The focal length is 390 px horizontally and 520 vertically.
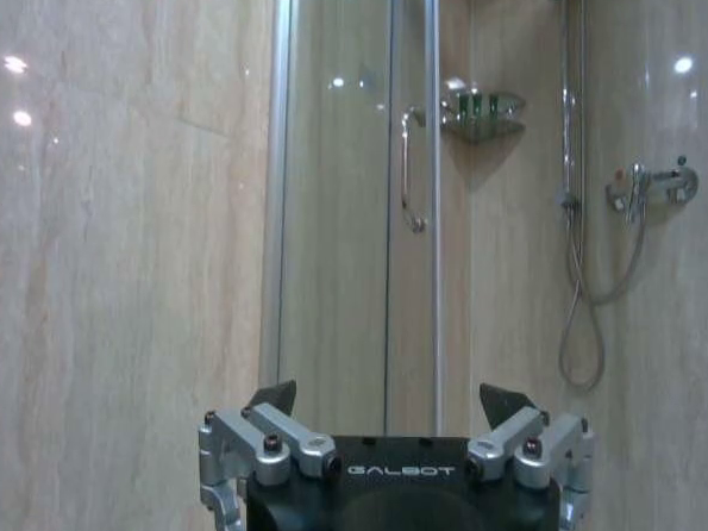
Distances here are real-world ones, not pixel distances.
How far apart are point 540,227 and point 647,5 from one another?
54.8 cm

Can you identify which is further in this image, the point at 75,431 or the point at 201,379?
the point at 201,379

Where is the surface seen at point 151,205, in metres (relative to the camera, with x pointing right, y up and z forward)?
(-0.393, 0.088, 0.775)

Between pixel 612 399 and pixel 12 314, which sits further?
pixel 612 399

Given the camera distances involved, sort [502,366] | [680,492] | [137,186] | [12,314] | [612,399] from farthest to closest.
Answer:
[502,366]
[612,399]
[680,492]
[137,186]
[12,314]

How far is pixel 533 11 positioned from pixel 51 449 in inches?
62.60

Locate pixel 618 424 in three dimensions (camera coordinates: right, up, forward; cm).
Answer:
(74.3, -33.5, 105.8)

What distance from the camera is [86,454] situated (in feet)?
2.298

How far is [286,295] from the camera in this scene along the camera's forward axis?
0.909 m

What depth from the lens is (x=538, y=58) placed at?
4.282 feet

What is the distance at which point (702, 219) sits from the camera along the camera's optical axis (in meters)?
0.959

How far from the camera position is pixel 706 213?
0.953 m

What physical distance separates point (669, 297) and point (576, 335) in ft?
0.807

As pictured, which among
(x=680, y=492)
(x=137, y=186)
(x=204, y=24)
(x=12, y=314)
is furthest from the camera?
(x=680, y=492)

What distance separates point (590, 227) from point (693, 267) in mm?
257

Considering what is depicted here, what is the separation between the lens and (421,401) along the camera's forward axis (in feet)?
1.984

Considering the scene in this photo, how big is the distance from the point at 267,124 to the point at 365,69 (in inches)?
12.43

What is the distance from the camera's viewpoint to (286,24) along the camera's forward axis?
95.9cm

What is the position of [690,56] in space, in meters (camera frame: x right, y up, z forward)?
(0.899, 0.418, 0.999)

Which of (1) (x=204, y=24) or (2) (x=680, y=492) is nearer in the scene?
(1) (x=204, y=24)

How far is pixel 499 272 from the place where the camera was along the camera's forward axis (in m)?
1.362

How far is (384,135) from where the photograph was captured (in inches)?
26.37

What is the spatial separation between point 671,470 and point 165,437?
3.973 feet
